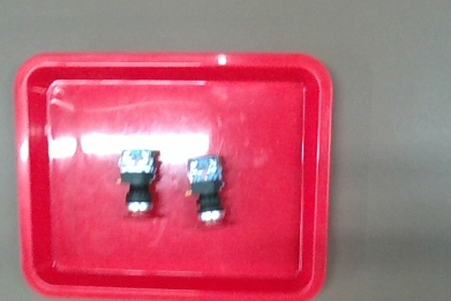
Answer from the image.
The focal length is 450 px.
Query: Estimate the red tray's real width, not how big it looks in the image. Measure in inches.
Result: 13.0
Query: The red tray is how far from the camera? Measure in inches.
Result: 19.2
